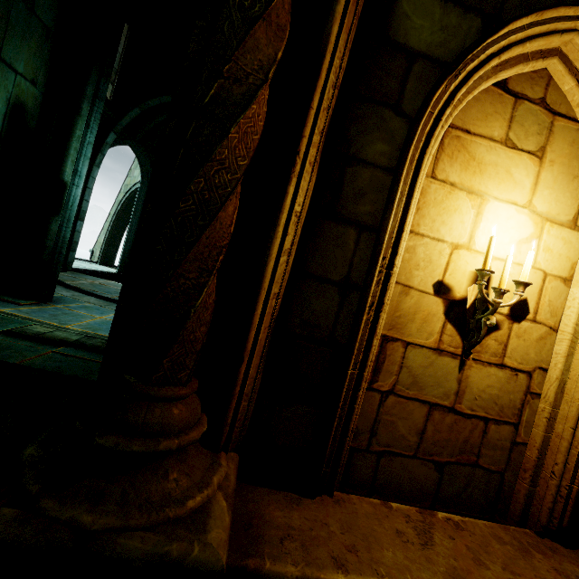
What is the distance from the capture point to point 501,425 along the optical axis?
2.48 meters

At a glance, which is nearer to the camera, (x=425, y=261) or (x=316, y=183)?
(x=316, y=183)

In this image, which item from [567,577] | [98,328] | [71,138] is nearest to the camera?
[567,577]

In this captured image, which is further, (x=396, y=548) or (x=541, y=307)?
(x=541, y=307)

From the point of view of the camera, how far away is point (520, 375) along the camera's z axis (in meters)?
2.50

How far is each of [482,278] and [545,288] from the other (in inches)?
29.2

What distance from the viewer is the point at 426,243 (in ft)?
7.74

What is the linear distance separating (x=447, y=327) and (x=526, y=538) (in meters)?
1.72

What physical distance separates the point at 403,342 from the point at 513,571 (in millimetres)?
1586

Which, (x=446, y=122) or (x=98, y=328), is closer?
(x=446, y=122)

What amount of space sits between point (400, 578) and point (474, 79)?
10.8 ft

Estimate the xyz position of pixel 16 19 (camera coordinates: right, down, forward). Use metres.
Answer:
(-4.27, -4.22, 4.53)

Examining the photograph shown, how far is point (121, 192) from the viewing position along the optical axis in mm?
15344

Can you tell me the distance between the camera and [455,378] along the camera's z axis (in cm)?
243

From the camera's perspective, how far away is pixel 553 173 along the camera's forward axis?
245cm

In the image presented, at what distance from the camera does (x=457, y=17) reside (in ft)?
6.89

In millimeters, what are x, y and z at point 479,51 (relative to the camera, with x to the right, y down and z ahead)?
(1373, -1727, 2098)

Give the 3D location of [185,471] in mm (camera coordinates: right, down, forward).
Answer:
(-582, 1015, 1611)

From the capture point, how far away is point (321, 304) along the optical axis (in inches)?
82.0

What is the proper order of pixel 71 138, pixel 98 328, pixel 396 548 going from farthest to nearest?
1. pixel 71 138
2. pixel 98 328
3. pixel 396 548

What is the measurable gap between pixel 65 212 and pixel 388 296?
6.61 metres

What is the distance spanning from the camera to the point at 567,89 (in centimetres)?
240

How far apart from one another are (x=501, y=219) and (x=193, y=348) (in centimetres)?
262
